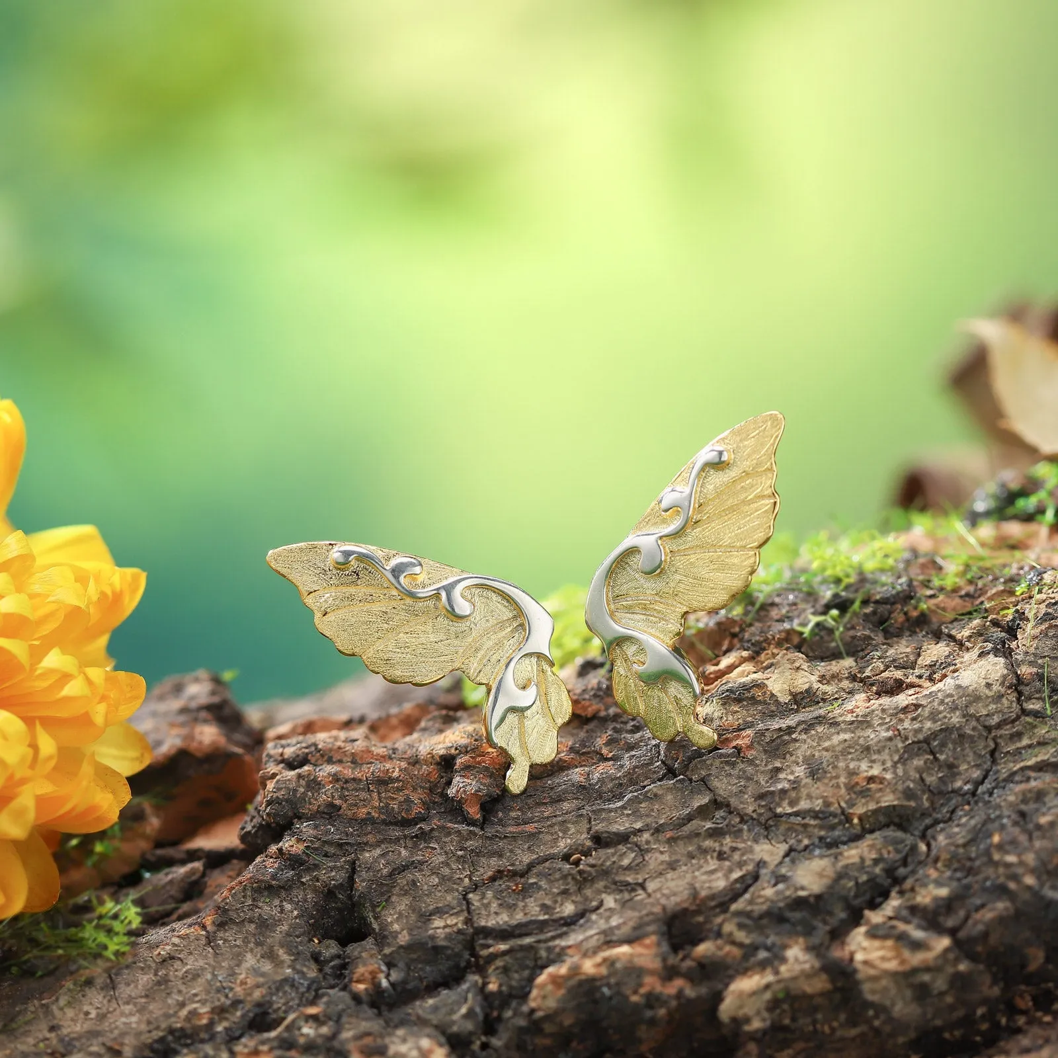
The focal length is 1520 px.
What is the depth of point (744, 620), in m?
0.13
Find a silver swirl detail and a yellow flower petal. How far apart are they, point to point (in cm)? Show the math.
Silver swirl detail: pixel (652, 565), depth: about 12.1 cm
Yellow flower petal: pixel (70, 546), depth: about 12.4 cm
Difference across the image: about 4.7 cm
Depth difference = 12.4 - 12.1 = 0.3 cm
Total distance = sqrt(difference across the image^2 + depth difference^2) = sqrt(4.7^2 + 0.3^2) = 4.7 cm
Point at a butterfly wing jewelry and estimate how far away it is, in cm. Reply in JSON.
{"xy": [684, 574], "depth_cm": 12.1}
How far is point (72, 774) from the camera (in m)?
0.11
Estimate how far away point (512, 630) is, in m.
0.12
